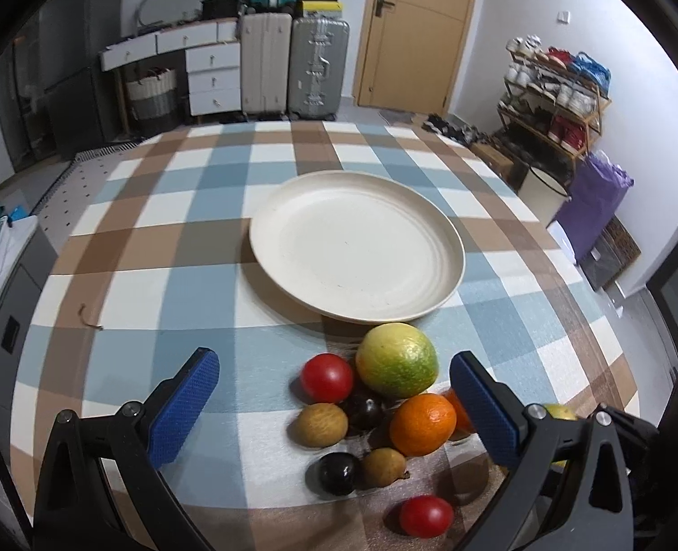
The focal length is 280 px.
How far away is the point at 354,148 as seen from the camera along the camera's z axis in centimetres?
41.9

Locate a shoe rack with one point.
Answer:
(553, 96)

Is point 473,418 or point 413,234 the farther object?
point 413,234

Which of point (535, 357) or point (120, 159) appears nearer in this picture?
point (535, 357)

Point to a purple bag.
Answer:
[593, 199]

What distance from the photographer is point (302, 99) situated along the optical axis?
1.51 m

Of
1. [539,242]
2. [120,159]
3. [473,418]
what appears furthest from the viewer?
[120,159]

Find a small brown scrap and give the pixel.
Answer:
(95,326)

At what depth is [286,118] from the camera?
1.59 metres

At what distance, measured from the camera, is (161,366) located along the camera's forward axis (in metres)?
0.16

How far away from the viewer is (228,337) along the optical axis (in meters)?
0.19

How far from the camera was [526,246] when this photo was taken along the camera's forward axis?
1.040 feet

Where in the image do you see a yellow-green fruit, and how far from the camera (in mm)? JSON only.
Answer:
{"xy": [397, 359], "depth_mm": 147}

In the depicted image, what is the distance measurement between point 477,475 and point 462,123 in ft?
8.67

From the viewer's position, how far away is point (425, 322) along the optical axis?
219 millimetres

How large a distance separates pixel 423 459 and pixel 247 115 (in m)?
1.94

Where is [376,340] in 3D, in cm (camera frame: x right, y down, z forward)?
(2.2, 3.8, 15.8)

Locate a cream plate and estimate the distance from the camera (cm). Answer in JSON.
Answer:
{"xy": [296, 258], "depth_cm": 24.1}

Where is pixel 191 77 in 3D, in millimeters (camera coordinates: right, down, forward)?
(-914, -1235, 1209)

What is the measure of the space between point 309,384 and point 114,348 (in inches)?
6.24

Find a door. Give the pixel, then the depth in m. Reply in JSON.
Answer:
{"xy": [412, 47], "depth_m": 1.679}

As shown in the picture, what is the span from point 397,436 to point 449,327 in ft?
0.37

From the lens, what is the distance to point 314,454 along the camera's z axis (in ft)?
0.47
